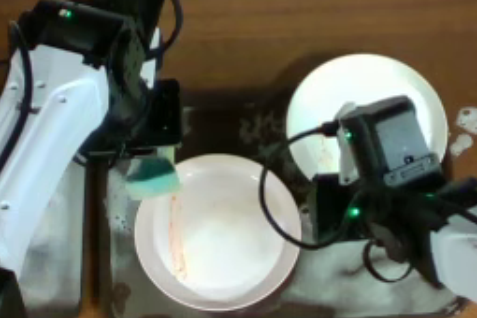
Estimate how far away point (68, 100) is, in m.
0.570
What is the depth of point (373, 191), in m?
0.762
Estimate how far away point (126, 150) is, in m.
0.785
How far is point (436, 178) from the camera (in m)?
0.698
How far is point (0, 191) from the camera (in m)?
0.520
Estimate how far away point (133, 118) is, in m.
0.736
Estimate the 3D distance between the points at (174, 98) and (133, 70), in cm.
13.6
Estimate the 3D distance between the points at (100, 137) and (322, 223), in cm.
22.3
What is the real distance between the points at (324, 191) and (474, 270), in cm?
23.4
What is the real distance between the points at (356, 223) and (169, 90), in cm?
21.1
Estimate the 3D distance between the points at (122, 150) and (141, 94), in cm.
7.5
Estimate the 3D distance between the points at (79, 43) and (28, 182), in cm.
12.0
